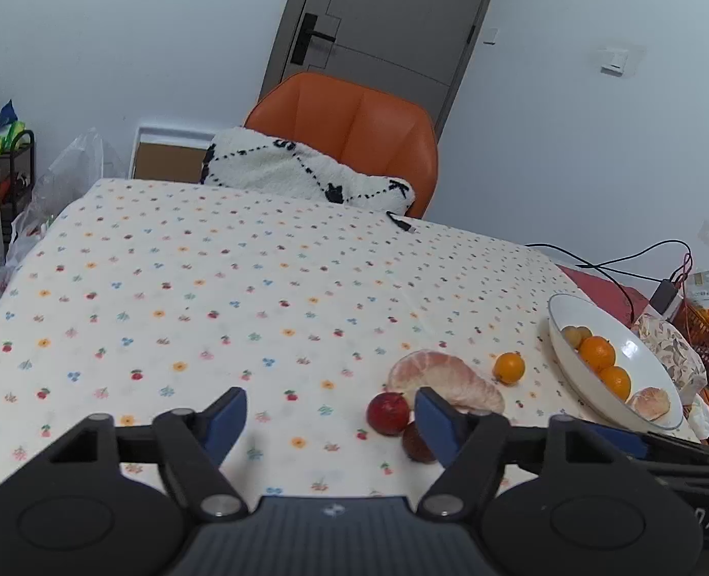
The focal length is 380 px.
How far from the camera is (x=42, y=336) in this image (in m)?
0.172

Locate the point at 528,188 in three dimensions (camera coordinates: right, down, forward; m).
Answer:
(0.650, -0.373, 1.277)

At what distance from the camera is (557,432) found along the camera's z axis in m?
0.084

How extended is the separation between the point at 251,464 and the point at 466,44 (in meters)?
1.970

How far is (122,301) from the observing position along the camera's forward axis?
0.736ft

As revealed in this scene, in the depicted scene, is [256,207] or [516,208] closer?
[256,207]

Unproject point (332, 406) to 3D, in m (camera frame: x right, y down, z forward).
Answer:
(-0.013, 0.070, 0.216)

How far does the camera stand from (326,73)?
1.460 metres

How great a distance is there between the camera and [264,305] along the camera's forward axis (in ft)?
0.901

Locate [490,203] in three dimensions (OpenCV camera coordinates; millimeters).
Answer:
(559, -348, 1460)

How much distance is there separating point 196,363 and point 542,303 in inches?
16.75

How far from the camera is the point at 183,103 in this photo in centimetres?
134.9

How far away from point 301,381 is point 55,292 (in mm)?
185

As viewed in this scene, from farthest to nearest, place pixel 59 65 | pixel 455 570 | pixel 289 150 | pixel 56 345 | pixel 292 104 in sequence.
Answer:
pixel 59 65
pixel 292 104
pixel 289 150
pixel 56 345
pixel 455 570

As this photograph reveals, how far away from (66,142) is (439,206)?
1.768 m

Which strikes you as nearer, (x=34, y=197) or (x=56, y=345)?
(x=56, y=345)

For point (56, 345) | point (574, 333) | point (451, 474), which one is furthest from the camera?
point (574, 333)

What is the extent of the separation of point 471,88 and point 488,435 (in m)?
1.857

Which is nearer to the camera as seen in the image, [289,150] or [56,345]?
[56,345]

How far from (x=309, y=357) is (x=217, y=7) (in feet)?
5.176

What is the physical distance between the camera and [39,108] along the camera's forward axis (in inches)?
42.21

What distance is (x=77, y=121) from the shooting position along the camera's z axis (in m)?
1.194

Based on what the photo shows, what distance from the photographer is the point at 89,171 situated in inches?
43.91
